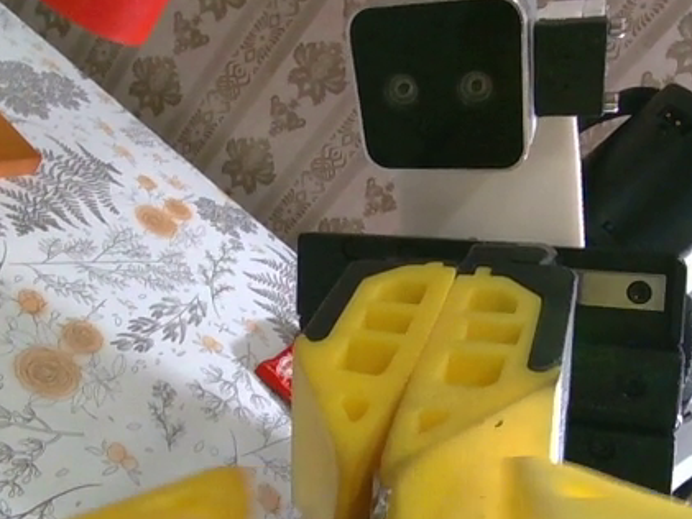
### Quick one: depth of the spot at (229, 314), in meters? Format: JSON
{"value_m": 0.553}

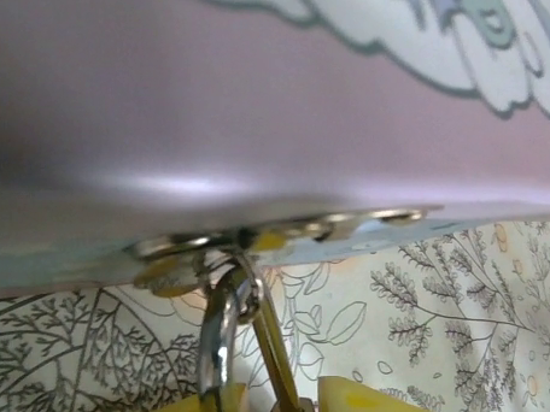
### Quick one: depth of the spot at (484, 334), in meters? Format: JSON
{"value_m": 0.186}

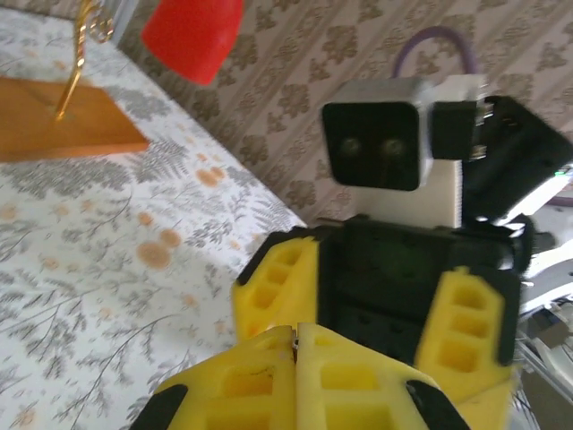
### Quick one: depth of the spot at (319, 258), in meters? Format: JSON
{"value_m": 0.160}

